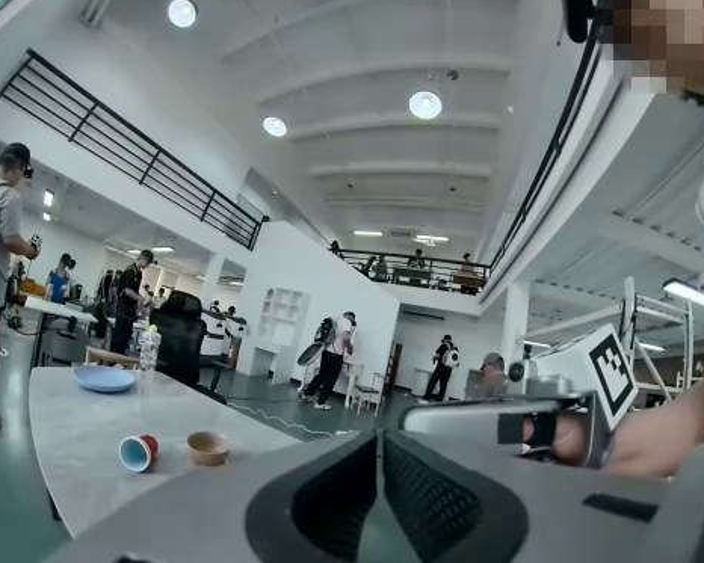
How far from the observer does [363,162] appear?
5.49 m

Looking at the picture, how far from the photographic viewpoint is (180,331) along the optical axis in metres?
1.58

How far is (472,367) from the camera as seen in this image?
432.6cm

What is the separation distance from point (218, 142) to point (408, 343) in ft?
20.02

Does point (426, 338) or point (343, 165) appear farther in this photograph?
point (343, 165)

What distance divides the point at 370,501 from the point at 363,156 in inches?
241.80

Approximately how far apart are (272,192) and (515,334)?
21.224ft

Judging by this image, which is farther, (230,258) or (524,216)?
(230,258)

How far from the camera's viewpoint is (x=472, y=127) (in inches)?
149.70

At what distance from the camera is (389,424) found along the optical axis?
2.75 m

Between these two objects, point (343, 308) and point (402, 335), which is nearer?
point (343, 308)

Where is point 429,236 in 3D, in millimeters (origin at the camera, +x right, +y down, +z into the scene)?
(2317, -1420, 6645)

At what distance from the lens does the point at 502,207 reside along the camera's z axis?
4.19 m

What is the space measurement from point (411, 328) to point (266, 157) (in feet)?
18.05

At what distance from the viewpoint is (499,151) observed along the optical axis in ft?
12.88

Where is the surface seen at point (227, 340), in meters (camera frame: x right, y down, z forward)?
(-2.455, 1.078, 4.106)

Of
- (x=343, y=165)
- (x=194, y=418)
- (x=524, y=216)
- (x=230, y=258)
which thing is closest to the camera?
(x=194, y=418)

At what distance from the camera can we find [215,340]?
382.1 cm

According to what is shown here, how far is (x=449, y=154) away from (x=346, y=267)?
3393 mm

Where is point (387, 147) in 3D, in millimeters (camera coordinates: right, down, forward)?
(740, -3095, 4896)

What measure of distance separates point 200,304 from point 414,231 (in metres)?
6.27

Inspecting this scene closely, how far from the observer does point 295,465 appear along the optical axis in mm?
60

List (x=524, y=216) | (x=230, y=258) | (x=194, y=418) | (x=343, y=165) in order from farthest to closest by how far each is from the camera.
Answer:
(x=343, y=165) > (x=230, y=258) > (x=524, y=216) > (x=194, y=418)
